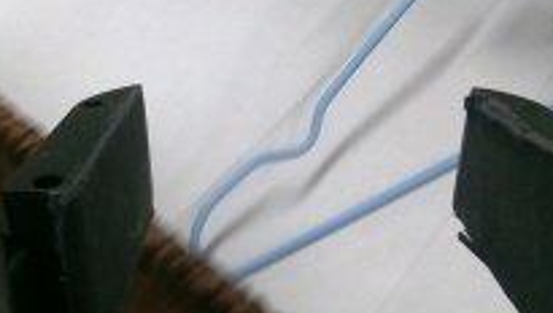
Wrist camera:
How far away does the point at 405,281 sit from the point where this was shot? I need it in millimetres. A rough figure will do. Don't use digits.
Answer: Two hundred forty millimetres
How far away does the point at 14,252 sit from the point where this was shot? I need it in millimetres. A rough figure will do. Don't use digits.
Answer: Seventy-seven millimetres
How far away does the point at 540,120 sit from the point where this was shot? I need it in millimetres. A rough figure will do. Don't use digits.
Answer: Ninety-six millimetres
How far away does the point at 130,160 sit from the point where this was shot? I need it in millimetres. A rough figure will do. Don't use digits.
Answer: Ninety-nine millimetres
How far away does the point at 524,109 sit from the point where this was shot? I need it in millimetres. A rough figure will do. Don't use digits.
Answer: One hundred millimetres
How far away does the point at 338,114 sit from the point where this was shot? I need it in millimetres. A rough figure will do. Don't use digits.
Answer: Two hundred ninety-four millimetres
